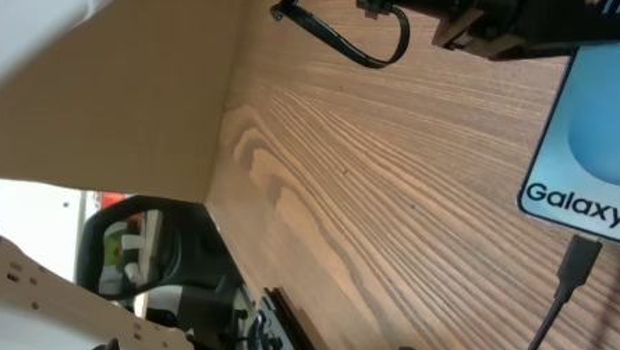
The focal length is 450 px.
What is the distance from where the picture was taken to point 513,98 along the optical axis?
0.998ft

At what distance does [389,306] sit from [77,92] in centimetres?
65.3

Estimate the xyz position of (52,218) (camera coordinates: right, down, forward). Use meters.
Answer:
(-1.381, 0.229, 2.265)

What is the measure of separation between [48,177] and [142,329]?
0.58 metres

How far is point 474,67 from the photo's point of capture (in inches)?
13.22

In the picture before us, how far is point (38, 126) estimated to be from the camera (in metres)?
0.75

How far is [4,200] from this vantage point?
2.14 m

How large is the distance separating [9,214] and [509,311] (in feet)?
8.27

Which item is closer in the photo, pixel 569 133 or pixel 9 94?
pixel 569 133

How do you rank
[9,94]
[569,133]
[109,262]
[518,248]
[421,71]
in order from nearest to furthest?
1. [569,133]
2. [518,248]
3. [421,71]
4. [9,94]
5. [109,262]

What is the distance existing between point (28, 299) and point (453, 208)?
29.3 cm

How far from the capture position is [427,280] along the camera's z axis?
34.9 centimetres

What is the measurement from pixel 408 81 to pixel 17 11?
0.30 m

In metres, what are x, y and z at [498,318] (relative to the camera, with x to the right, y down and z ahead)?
(0.117, 0.090, 0.293)

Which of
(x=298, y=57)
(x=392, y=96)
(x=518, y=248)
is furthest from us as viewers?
(x=298, y=57)

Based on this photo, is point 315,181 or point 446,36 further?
point 315,181

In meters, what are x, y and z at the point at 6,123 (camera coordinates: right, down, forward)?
(-0.526, -0.091, 0.730)

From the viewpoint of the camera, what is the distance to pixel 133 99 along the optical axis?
795 millimetres

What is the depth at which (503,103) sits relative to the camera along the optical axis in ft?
1.02

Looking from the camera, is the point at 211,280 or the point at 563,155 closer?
the point at 563,155

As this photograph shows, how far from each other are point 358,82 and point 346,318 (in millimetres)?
231

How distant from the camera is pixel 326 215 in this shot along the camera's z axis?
489 millimetres

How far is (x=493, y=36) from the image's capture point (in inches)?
7.98
